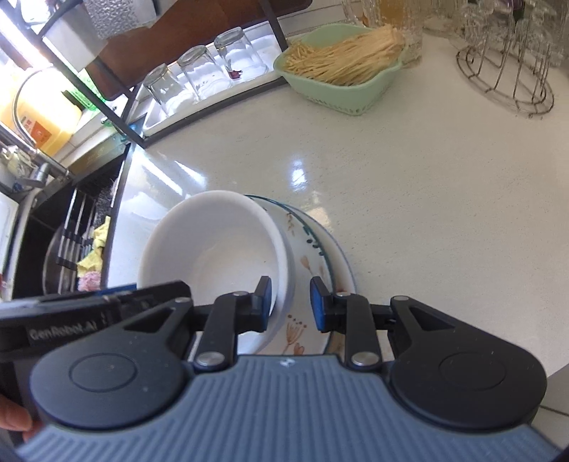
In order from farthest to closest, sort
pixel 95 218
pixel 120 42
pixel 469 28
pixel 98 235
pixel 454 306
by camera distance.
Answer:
pixel 95 218
pixel 98 235
pixel 120 42
pixel 469 28
pixel 454 306

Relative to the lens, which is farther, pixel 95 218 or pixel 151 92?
pixel 95 218

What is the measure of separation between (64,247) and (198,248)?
0.52 meters

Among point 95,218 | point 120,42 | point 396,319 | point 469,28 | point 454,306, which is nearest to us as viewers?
point 396,319

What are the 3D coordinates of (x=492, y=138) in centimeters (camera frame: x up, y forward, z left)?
(9.0, 22.2, -23.1)

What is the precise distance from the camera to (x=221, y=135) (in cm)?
34.6

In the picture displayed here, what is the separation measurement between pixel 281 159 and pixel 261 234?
147 mm

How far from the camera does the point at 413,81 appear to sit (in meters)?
0.29

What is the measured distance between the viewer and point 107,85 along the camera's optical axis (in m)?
0.35

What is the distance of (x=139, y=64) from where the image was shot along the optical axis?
1.109ft

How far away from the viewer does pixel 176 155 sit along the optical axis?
36.2 centimetres

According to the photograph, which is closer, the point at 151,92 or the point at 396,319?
the point at 396,319

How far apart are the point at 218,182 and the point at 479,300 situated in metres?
0.31

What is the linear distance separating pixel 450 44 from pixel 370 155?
28.4 cm

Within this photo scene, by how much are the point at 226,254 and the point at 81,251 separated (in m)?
0.54

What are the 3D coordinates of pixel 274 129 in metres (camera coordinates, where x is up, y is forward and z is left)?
(0.111, 0.318, 0.017)

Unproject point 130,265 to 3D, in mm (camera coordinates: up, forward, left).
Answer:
(-64, 305, 212)

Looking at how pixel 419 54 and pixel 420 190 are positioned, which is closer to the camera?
pixel 420 190

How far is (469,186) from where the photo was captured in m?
0.21

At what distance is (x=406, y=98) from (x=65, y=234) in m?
0.71

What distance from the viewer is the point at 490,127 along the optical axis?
227 millimetres

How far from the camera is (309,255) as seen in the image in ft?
0.62

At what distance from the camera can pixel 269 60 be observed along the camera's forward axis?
1.185 ft
